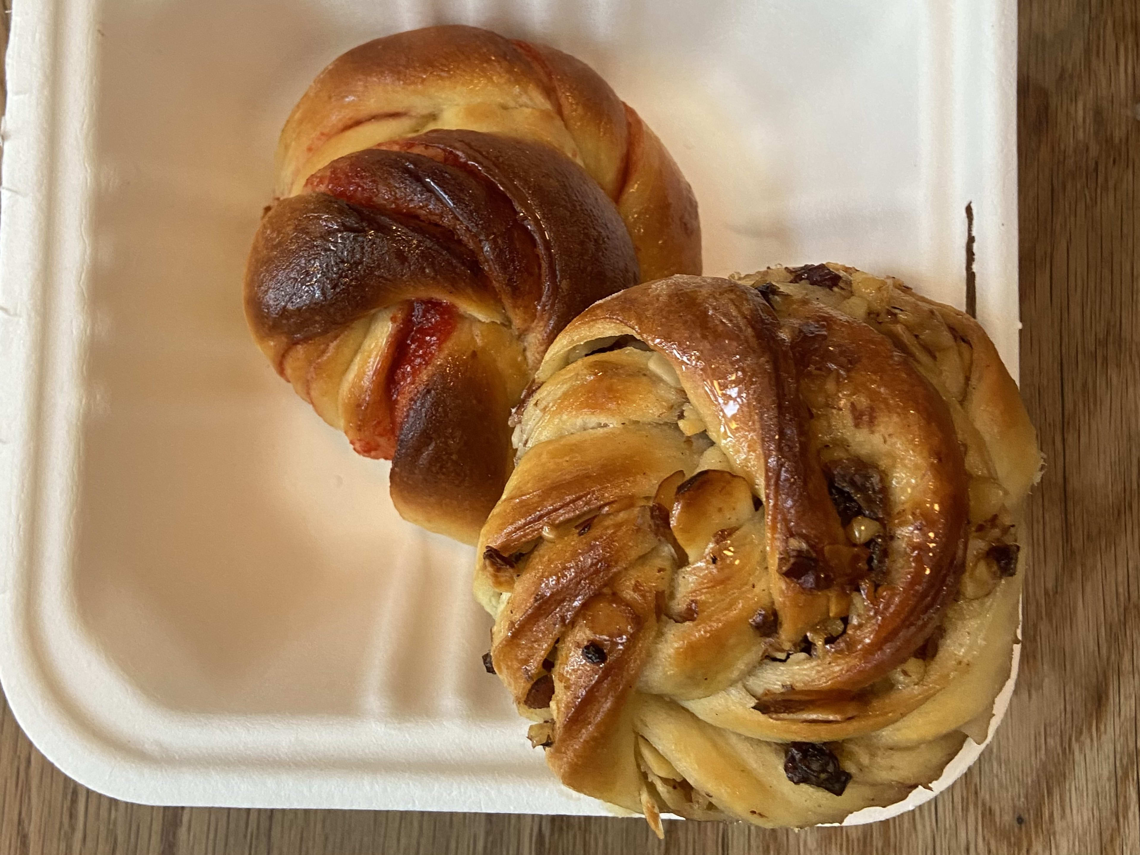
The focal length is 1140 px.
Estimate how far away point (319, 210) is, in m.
0.286
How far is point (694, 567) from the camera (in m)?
0.209
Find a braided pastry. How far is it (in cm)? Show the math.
Location: (758, 543)
Opposite edges: (603, 798), (913, 297)
Size in pixels = sqrt((913 - 603)^2 + (798 - 297)^2) = 589 px
Actual size: about 11.0 cm
Distance = focal length * actual size / size in pixels = 1140 * 11.0 / 589 = 21.3 cm
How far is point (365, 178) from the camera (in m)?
0.285
